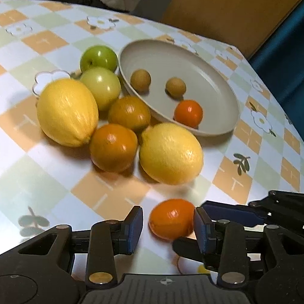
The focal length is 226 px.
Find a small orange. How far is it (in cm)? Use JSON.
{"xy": [171, 219], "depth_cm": 17.5}
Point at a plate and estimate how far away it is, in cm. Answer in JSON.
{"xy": [202, 82], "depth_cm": 36.5}
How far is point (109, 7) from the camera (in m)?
0.672
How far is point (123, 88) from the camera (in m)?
0.273
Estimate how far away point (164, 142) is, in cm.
19.7
